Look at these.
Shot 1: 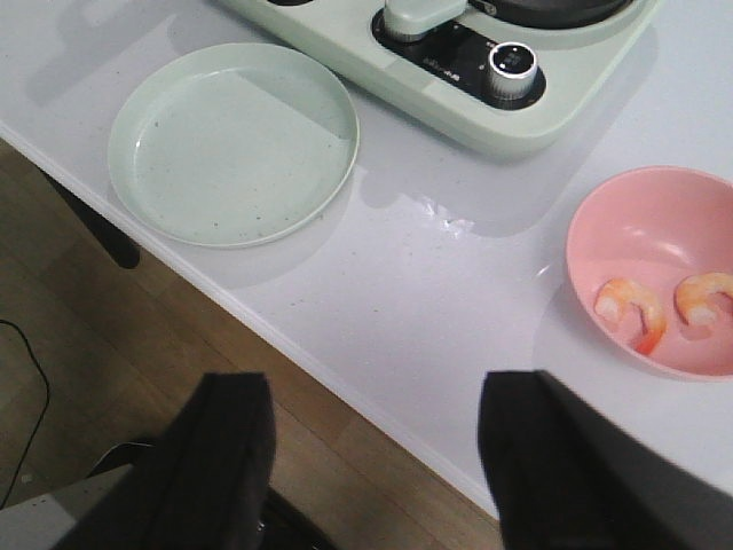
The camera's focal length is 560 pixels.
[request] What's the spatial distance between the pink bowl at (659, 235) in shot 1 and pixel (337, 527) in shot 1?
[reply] 85.2 centimeters
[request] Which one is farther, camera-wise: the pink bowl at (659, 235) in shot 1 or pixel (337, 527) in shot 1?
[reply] pixel (337, 527) in shot 1
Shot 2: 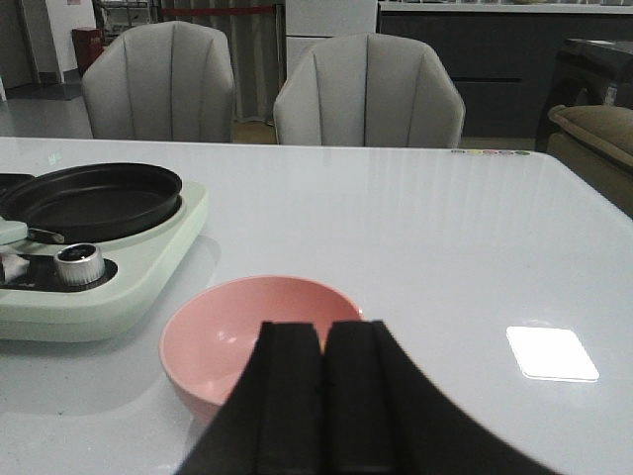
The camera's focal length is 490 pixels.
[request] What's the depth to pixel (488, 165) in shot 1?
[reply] 42.9 centimeters
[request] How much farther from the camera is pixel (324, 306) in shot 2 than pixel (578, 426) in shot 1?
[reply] 28.1 centimeters
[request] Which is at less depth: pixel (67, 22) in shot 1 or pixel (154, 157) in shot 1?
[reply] pixel (154, 157) in shot 1
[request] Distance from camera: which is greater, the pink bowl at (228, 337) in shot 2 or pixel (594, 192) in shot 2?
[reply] pixel (594, 192) in shot 2
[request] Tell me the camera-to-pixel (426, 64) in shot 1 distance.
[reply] 39.4 centimeters
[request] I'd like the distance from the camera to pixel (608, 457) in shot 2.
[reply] 30.5 centimeters
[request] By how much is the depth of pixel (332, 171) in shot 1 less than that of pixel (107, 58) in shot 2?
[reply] 111.8 centimeters
